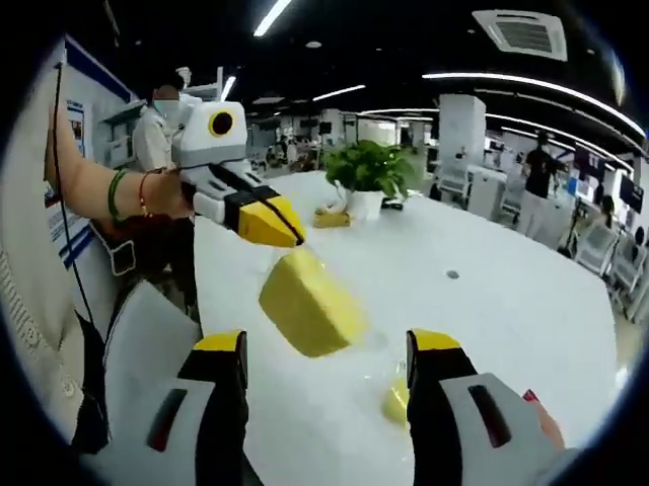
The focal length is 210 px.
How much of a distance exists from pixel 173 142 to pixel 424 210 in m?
1.028

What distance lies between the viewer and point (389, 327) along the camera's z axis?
15.03 inches

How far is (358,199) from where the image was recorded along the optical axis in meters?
0.789

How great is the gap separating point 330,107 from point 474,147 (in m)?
3.953

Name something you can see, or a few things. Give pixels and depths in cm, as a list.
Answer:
- yellow block [309, 303]: 15.1 cm

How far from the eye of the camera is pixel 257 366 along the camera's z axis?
1.021ft

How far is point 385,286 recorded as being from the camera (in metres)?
0.496

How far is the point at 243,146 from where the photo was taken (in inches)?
8.24

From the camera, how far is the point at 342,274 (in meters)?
0.547

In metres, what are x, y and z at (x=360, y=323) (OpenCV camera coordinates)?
(0.026, 0.064, 0.153)

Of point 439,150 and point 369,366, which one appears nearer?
point 369,366

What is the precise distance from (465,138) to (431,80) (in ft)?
5.422

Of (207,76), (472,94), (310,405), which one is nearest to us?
(310,405)

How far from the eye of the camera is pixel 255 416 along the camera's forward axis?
225 millimetres

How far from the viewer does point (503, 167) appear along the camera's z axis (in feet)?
11.586

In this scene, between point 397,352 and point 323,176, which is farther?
point 323,176

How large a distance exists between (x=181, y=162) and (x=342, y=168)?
0.658 meters

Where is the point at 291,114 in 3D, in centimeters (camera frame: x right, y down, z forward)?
(-97.5, -352.7, 525.4)
